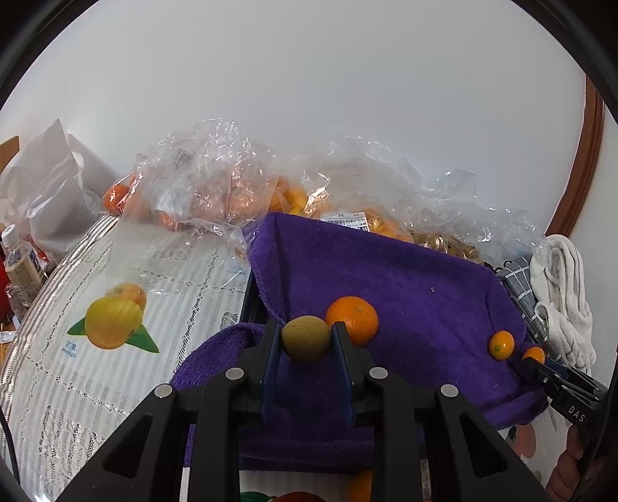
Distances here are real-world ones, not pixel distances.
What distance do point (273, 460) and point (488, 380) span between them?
217 millimetres

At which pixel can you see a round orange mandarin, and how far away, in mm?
[357,316], 163 mm

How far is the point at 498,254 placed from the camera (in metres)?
0.340

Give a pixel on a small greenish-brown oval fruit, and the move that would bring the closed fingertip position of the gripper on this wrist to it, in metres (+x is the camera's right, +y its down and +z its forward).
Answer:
(306, 338), offset (0.001, -0.002, -0.023)

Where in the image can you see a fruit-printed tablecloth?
[87, 278]

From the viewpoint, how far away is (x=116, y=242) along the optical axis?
0.196 meters

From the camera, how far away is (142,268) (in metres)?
0.183

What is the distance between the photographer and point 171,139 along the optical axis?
215 millimetres

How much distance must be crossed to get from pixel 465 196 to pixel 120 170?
588 millimetres

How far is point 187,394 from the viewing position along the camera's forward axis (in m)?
0.066

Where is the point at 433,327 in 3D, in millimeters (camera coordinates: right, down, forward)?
(129, 60, 210)

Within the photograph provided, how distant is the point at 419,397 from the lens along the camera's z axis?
0.063 meters

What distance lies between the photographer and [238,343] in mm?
119

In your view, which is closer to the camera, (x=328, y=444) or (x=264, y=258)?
(x=328, y=444)

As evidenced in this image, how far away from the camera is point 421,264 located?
264 mm

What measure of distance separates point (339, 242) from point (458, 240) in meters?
0.207

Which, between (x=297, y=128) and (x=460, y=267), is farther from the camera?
(x=297, y=128)

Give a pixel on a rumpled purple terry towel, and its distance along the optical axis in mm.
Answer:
(406,278), 259 mm

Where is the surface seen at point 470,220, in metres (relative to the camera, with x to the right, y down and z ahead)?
(0.244, -0.071, 0.284)

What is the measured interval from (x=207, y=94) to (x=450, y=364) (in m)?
0.445

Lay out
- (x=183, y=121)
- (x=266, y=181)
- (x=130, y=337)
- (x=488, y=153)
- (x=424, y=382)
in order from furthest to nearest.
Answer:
(x=488, y=153) > (x=183, y=121) > (x=266, y=181) > (x=424, y=382) > (x=130, y=337)
